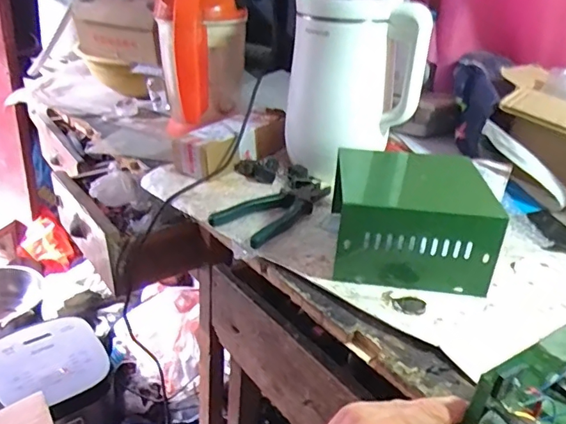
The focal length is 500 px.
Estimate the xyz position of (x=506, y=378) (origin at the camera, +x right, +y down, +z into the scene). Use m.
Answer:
(0.153, 0.115, 0.344)

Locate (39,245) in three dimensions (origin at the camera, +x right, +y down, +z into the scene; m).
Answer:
(-0.755, 0.104, 1.523)

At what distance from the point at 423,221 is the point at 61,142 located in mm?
838

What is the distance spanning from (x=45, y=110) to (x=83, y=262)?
1.730 ft

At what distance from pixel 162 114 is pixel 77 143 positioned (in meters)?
0.229

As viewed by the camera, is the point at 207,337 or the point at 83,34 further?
the point at 83,34

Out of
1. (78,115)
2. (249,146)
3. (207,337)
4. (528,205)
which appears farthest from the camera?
(78,115)

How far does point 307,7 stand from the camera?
0.741 m

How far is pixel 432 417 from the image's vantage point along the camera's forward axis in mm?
321

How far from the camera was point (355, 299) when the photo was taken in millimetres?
535

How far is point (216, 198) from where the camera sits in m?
0.722

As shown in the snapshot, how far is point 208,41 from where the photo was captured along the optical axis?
0.850 metres

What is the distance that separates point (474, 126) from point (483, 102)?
41 millimetres

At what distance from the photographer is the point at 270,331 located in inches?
23.93

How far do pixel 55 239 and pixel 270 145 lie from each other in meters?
1.007

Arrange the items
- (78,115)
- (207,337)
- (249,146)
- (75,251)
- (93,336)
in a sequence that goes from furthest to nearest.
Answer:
(75,251), (93,336), (78,115), (207,337), (249,146)

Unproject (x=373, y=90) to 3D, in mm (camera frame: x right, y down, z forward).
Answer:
(137, -184, 754)

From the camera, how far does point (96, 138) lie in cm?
94.4

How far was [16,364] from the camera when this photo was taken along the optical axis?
3.688ft

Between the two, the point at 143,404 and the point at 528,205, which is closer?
the point at 528,205

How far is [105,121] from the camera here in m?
0.977

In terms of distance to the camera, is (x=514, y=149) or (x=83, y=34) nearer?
(x=514, y=149)

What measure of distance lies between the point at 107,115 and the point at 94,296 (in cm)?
58.6
